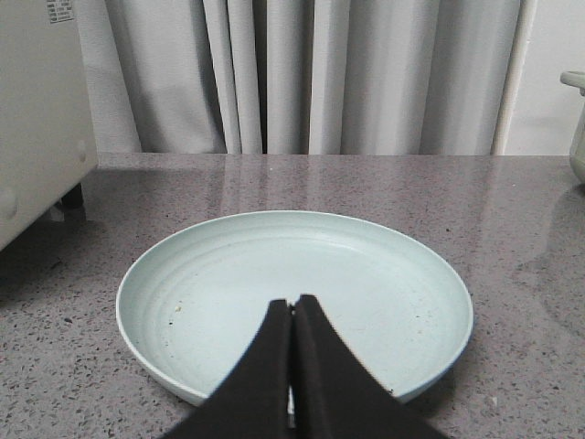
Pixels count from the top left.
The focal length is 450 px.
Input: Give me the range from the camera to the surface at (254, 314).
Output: Approx. 27.5 cm.
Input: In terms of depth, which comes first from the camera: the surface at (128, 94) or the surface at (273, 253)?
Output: The surface at (273, 253).
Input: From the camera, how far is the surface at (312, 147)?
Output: Approx. 63.0 cm.
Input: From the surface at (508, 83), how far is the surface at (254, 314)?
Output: Approx. 50.5 cm.
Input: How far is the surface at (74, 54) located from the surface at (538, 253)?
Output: Approx. 41.7 cm.
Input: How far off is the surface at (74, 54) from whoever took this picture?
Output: Approx. 37.9 cm.
